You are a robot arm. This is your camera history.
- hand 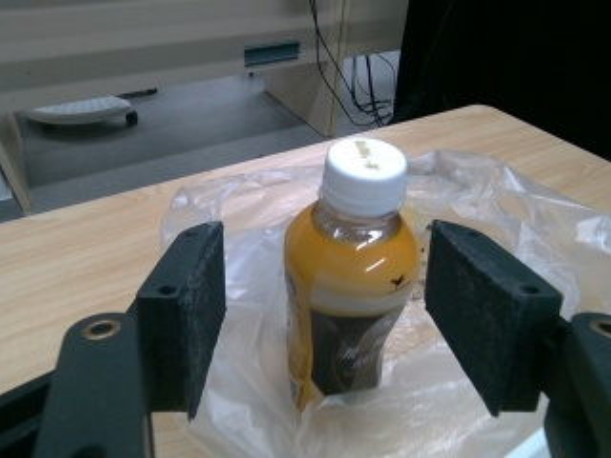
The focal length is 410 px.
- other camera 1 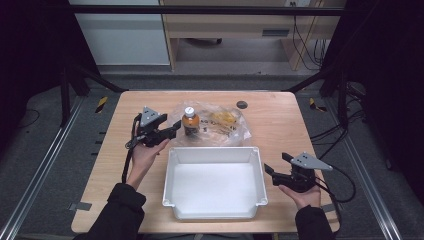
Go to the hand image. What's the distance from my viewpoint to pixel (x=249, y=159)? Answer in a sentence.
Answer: It's roughly 1582 millimetres from the lens.
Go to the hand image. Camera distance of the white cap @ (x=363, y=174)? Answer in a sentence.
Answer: The depth is 143 millimetres.
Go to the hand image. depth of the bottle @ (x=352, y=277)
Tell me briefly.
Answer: Estimated at 156 millimetres.
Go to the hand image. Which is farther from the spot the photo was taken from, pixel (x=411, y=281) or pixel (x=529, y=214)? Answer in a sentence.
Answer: My answer is pixel (x=529, y=214).
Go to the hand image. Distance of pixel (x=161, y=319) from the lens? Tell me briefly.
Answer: 68 millimetres or so.
